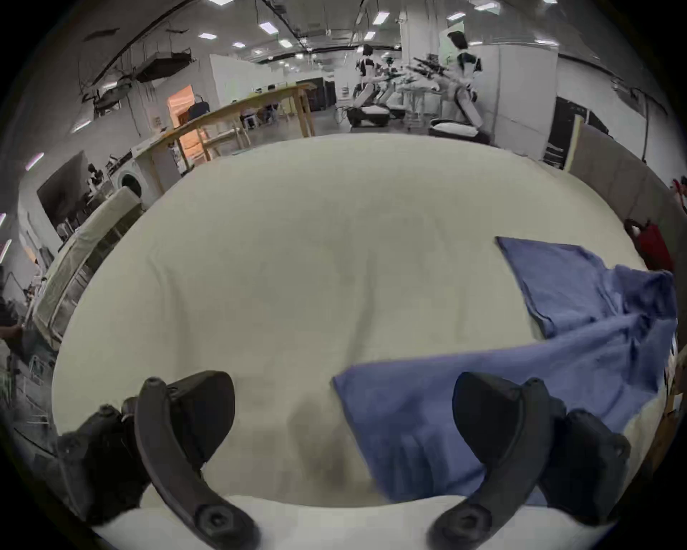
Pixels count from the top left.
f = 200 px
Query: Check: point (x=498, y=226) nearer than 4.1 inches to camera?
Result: nope
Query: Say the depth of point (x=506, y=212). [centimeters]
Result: 26 centimeters
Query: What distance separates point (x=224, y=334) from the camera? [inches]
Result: 6 inches
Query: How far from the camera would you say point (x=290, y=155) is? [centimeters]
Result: 53 centimeters
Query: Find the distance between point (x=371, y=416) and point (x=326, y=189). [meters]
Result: 0.33 meters
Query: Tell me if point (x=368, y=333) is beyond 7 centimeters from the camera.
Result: yep
